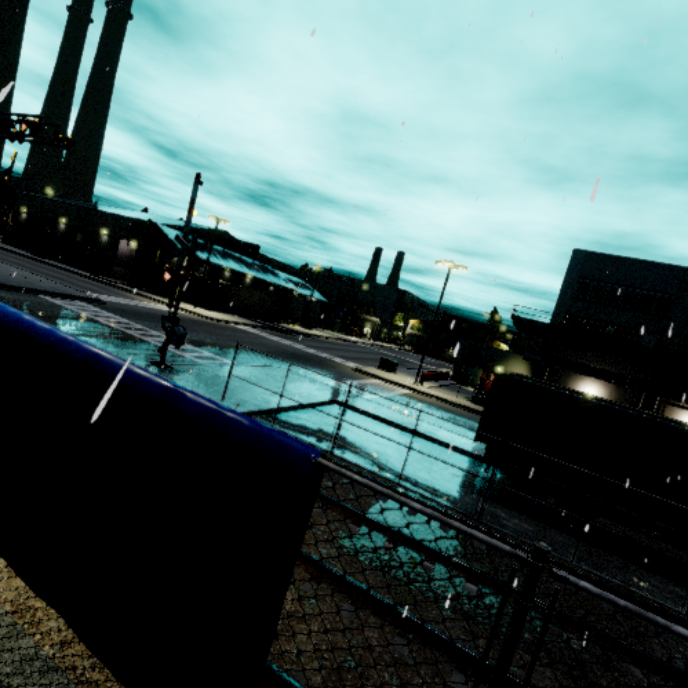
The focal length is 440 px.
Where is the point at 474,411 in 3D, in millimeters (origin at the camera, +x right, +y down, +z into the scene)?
(9017, 4679, 31701)

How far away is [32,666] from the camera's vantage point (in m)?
4.03

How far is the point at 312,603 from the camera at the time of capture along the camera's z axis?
5992 millimetres

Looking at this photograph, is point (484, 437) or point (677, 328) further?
point (677, 328)

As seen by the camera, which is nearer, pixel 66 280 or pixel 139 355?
pixel 139 355

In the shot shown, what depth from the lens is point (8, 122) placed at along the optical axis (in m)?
20.2

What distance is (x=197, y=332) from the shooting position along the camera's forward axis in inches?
1202

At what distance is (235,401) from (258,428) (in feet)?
41.2

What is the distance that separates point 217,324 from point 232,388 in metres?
24.6

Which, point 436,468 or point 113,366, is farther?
point 436,468

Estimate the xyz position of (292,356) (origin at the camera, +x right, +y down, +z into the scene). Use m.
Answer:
(-3.96, 0.91, 33.17)

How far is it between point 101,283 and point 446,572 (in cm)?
4938

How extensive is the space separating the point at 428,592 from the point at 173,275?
44.5 feet

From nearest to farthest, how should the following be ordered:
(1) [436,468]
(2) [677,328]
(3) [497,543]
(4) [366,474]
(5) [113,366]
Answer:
(3) [497,543], (5) [113,366], (4) [366,474], (1) [436,468], (2) [677,328]

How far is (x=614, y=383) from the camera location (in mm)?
37340

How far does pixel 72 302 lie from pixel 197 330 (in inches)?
329

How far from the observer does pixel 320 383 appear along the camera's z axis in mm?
23212

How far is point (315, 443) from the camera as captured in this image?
44.1ft

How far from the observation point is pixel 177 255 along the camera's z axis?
16.3 metres

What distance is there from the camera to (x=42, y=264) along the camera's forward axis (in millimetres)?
49236

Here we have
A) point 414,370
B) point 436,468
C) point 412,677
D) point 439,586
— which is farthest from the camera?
point 414,370

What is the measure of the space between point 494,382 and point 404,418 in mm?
5797

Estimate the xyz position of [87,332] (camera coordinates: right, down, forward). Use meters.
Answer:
(-11.96, -0.52, 19.68)
